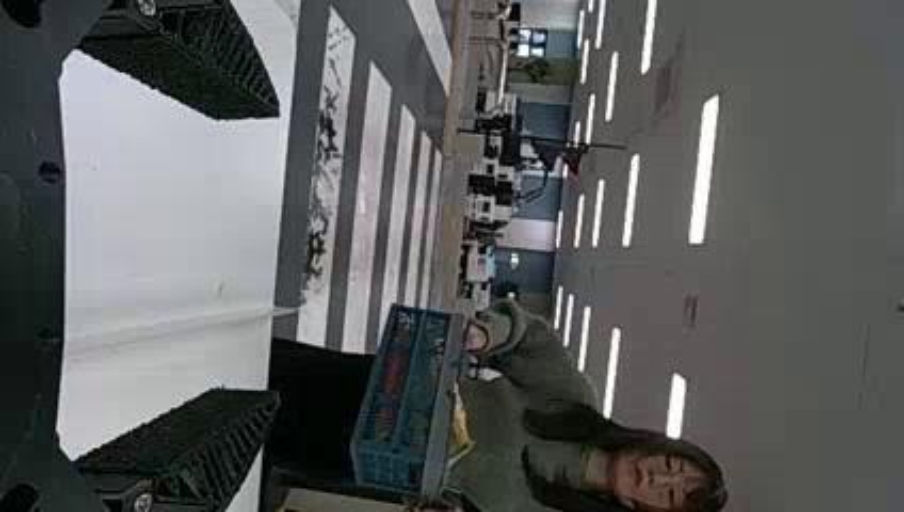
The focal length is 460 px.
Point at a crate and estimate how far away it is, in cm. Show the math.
Pixel: (399, 442)
Endpoints: (367, 393), (453, 408)
Size in the image = sqrt((453 - 367)^2 + (408 - 393)^2) = 87 px
Real size ≈ 15.4 cm
Distance = focal length * real size / size in the image = 460 * 15.4 / 87 = 81.4 cm
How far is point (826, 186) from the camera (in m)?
2.42
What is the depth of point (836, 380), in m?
2.18
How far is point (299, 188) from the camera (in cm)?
237.3
